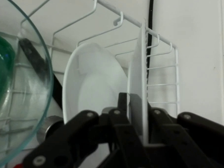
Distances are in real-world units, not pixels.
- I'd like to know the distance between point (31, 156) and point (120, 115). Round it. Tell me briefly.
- About 6 centimeters, straight-line.
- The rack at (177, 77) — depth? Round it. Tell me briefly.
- 36 centimeters or so.
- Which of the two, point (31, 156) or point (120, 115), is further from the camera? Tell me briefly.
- The more distant is point (120, 115).
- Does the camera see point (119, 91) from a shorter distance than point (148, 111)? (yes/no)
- No
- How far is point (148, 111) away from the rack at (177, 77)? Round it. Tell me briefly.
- Just about 25 centimeters.
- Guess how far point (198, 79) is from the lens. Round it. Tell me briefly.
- About 37 centimeters from the camera.
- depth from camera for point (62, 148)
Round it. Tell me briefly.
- The depth is 9 centimeters.
